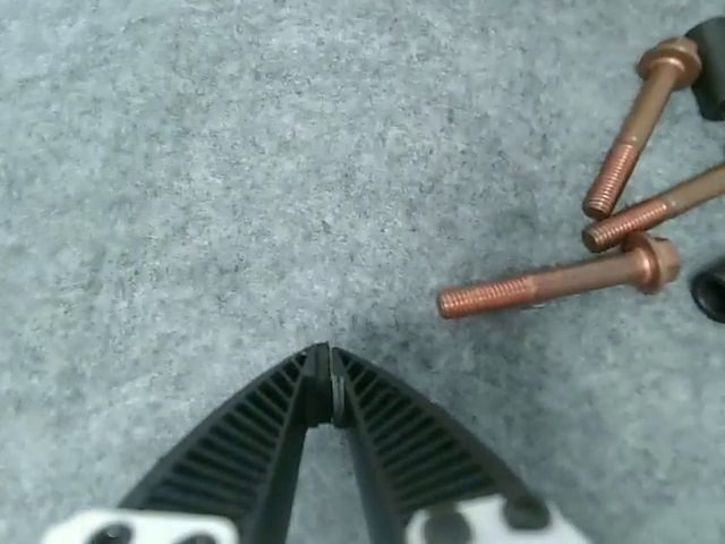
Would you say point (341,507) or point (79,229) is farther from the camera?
That would be point (79,229).
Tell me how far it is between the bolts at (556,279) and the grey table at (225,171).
approx 4.6 inches
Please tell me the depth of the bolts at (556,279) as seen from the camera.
Looks like 6.3 inches.
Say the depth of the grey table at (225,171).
I'd estimate 7.1 inches.
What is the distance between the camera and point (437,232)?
The camera is 6.9 inches from point (437,232).
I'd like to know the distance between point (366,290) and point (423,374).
approx 1.3 inches
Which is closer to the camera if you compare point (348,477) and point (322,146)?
That's point (348,477).
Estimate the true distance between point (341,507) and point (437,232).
It's about 3.6 inches.
